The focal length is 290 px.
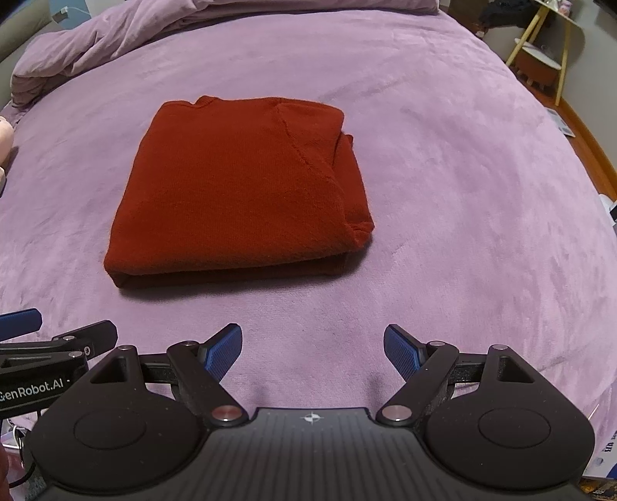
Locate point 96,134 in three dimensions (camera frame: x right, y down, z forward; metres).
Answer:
(-0.394, -0.231, 0.374)

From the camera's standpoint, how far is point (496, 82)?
1.266 feet

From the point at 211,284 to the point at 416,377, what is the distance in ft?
0.64

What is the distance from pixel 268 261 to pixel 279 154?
0.310 ft

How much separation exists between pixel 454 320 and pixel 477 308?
27 mm

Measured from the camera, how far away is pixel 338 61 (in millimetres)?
406

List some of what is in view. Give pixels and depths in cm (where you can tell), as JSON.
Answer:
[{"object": "yellow-legged side table", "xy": [540, 53]}, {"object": "purple bedspread", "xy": [462, 192], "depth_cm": 26.5}]

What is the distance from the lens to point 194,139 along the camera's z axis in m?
0.25

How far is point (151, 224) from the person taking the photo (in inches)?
8.21

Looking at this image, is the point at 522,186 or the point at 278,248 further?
the point at 522,186

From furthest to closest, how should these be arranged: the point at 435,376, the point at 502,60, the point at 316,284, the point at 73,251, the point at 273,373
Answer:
1. the point at 502,60
2. the point at 73,251
3. the point at 316,284
4. the point at 273,373
5. the point at 435,376

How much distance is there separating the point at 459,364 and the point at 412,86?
427mm

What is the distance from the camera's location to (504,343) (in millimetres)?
195

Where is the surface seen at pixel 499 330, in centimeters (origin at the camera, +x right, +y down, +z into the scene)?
(15.4, 5.8, 19.8)

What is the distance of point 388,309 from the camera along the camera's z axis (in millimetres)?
212

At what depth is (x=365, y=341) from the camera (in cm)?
20.2

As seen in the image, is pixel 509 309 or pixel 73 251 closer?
pixel 509 309

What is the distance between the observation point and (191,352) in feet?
0.28
